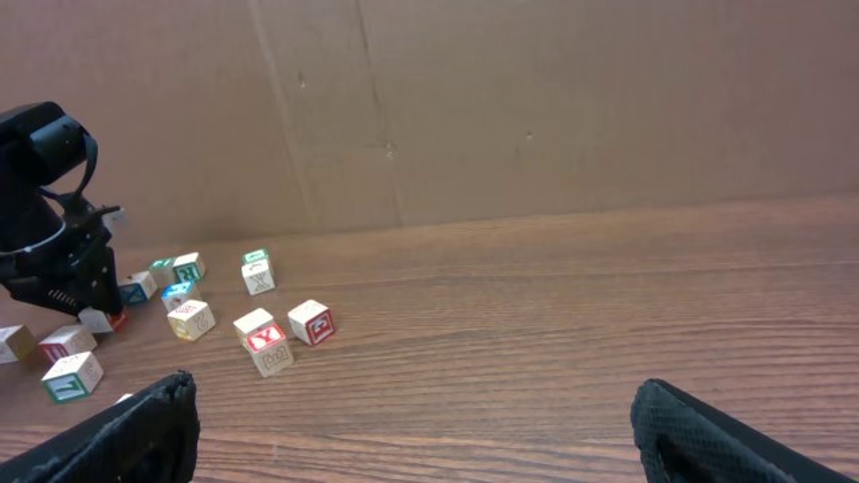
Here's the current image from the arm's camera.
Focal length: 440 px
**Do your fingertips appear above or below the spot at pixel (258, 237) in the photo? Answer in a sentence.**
The fingertips appear below the spot at pixel (258, 237) in the photo.

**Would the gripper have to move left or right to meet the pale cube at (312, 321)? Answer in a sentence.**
To reach the pale cube at (312, 321), the hand has to go left.

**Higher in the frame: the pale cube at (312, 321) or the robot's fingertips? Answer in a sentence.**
In the frame, the pale cube at (312, 321) appears higher than the robot's fingertips.

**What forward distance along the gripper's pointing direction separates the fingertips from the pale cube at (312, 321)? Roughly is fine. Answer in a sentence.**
Moving straight along its axis, the tool tip reaches the level of the pale cube at (312, 321) after 27 cm.

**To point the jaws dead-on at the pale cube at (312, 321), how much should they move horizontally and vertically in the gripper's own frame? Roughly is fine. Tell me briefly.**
Shift 11 cm left and 17 cm down.

